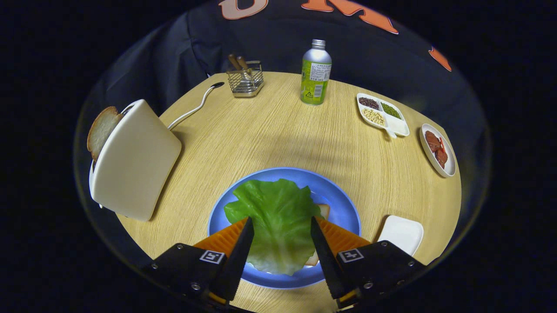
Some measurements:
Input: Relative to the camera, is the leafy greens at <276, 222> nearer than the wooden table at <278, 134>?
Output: yes
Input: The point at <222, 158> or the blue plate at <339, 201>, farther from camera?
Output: the point at <222, 158>
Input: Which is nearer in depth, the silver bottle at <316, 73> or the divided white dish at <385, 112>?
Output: the silver bottle
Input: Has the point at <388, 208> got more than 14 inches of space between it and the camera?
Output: no
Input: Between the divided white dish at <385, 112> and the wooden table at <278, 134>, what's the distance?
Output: about 30.5 centimeters
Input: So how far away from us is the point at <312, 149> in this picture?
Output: about 26.3 centimeters
